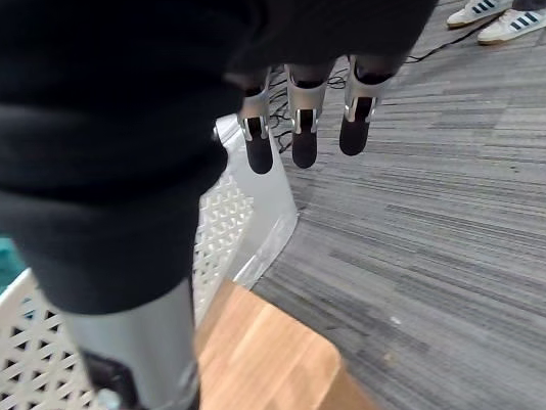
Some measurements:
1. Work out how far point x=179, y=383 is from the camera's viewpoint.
88 mm or so.
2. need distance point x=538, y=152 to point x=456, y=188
It's about 208 mm.
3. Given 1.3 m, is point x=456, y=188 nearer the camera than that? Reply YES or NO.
YES
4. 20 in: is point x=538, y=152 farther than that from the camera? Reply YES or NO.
YES
